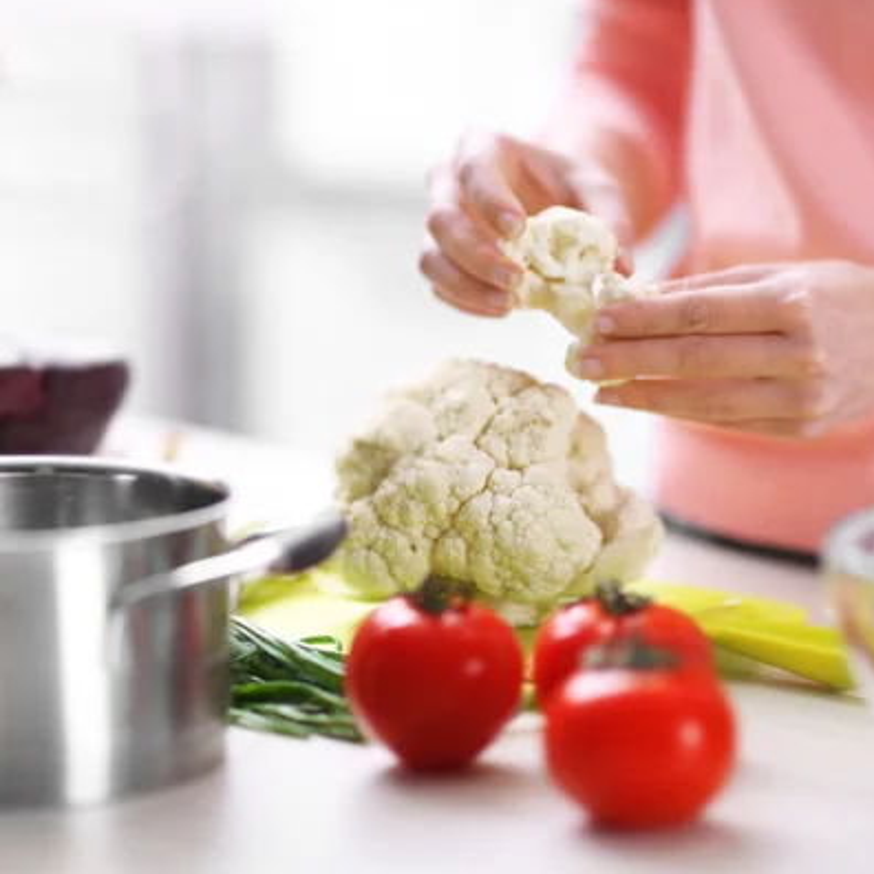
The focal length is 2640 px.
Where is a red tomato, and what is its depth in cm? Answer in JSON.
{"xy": [638, 738], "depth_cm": 103.2}
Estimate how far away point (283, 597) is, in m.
1.36
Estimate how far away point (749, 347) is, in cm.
126.8
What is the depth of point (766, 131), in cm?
153.4
